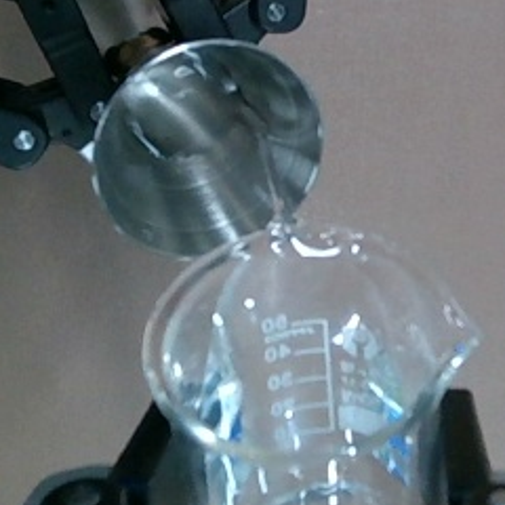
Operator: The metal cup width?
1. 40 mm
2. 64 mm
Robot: 1.
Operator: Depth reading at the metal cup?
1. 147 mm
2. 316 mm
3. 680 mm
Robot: 1.
